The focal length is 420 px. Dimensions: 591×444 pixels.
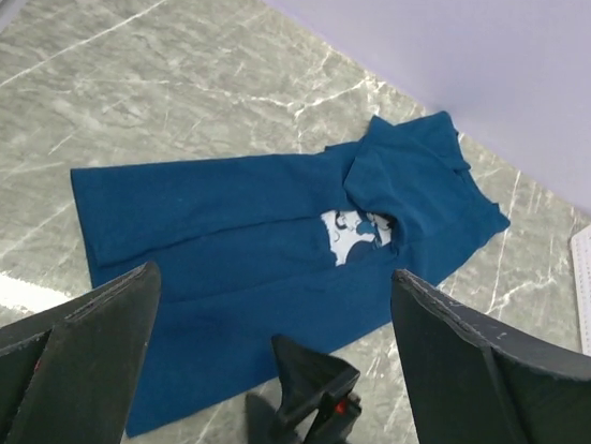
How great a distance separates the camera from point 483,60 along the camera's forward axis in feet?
2.027

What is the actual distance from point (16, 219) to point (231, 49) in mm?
329

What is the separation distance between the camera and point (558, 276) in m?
0.741

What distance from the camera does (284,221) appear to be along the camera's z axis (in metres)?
0.489

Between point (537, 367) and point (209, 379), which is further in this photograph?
point (209, 379)

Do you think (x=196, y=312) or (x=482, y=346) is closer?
(x=482, y=346)

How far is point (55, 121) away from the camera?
407 mm

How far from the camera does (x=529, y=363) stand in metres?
0.070

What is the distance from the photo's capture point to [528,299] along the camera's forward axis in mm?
676

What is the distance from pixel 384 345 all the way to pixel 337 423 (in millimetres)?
210

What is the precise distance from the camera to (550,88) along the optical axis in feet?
2.077

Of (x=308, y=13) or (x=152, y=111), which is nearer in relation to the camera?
(x=152, y=111)

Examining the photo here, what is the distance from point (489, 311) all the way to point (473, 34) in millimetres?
398

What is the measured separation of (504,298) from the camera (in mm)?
648

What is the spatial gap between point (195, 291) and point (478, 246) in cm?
44.9

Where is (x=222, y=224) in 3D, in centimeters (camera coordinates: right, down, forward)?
(-7.8, 0.3, 44.9)

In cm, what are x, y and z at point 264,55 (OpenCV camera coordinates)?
(-4.3, -22.7, 57.1)

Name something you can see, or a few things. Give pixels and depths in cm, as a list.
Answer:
- t-shirt [239, 224]: 45.9 cm
